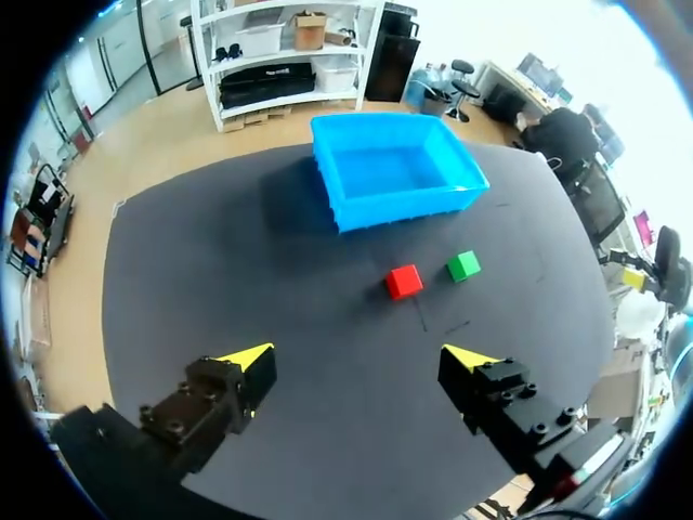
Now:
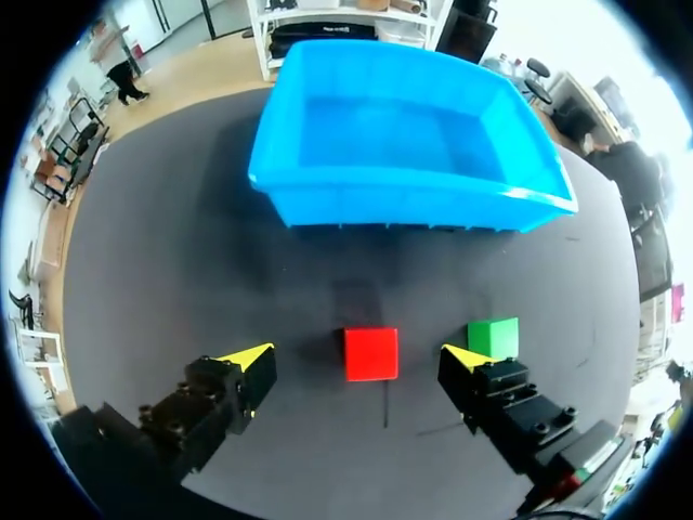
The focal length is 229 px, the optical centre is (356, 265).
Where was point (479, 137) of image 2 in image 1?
[424, 159]
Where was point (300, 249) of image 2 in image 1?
[349, 244]
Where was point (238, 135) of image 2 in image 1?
[278, 185]
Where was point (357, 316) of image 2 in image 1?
[390, 271]
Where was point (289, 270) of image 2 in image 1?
[347, 256]
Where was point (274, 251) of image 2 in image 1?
[334, 249]
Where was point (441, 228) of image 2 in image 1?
[417, 218]
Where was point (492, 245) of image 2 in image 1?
[448, 221]
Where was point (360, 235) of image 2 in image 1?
[377, 231]
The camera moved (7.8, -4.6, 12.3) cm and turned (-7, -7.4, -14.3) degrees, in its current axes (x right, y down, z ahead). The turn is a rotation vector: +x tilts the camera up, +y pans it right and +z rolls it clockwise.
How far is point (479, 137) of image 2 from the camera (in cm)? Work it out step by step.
Match in image 1: (424, 159)
Lens distortion: too large to triangulate
Depth ≈ 19.9 cm
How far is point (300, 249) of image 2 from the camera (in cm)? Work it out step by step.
Match in image 1: (349, 244)
Lens distortion: small
Without the rotation = (349, 244) rotated by (7, 7.4, 14.3) degrees = (388, 218)
Disparity in x = 388 - 300 = 88 px
Pixels from centre = 388 - 356 = 32 px
Depth = (focal length * move right - pixels from centre * move ahead) / disparity = (229 * 7.8 - 32 * 12.3) / 88 = (1786.2 - 393.6) / 88 = 1392.6 / 88 = 15.8 cm
